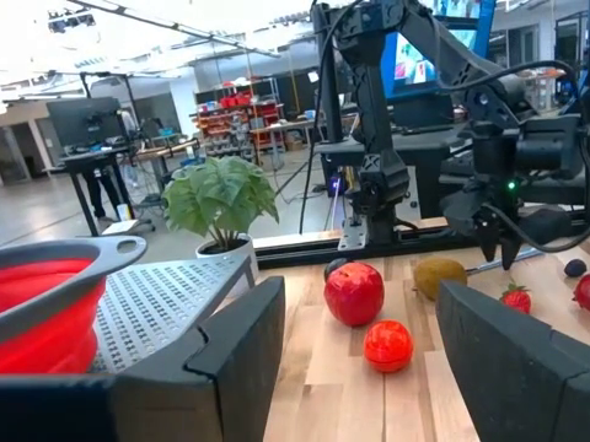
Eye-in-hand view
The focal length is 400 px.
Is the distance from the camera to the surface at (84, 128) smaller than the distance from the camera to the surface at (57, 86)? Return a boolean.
true

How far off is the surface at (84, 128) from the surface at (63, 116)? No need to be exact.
0.2 metres

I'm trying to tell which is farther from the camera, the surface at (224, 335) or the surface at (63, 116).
the surface at (63, 116)

